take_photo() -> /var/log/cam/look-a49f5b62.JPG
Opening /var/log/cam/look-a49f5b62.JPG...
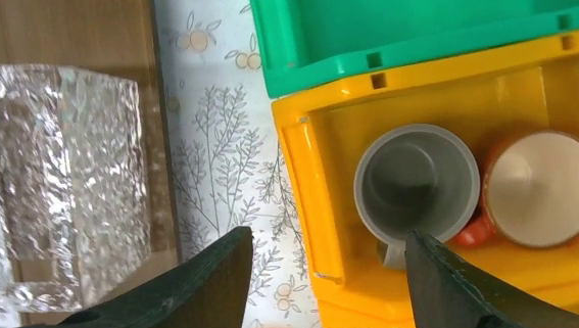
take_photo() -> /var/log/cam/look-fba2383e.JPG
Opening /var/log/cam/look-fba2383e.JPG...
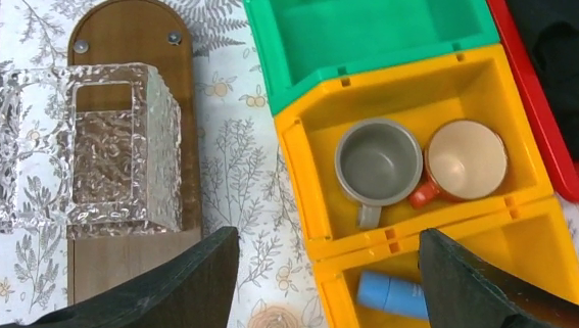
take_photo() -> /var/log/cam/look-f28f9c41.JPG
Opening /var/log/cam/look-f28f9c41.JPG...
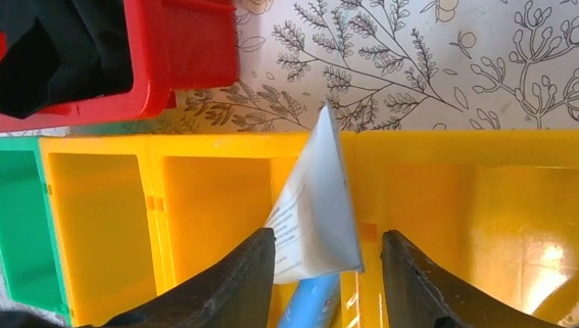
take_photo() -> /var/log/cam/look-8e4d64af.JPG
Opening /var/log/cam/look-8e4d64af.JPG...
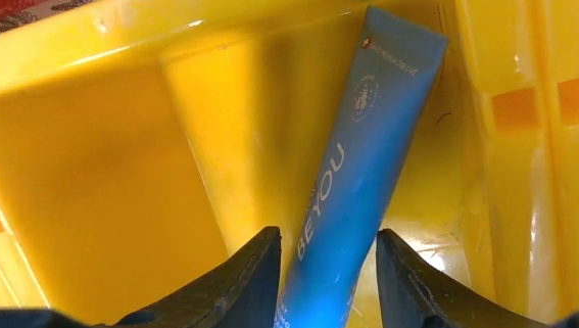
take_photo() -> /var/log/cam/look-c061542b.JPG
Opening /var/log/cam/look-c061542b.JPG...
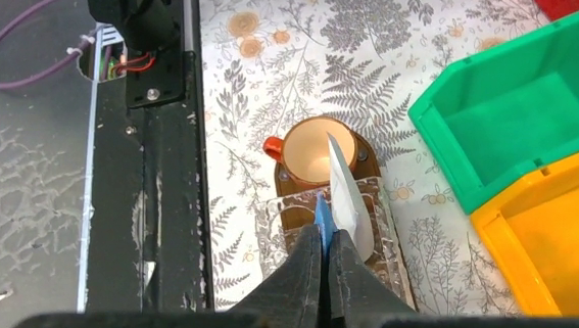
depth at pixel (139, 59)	55.0 cm
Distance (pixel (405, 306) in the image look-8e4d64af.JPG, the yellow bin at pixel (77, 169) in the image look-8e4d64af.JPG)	8.9 cm
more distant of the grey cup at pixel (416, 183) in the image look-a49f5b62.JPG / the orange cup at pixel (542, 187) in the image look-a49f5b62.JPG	the grey cup
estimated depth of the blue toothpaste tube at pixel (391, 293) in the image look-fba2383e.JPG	32.4 cm
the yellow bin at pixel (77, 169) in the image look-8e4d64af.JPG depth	11.9 cm
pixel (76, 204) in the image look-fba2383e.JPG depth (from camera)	27.1 cm
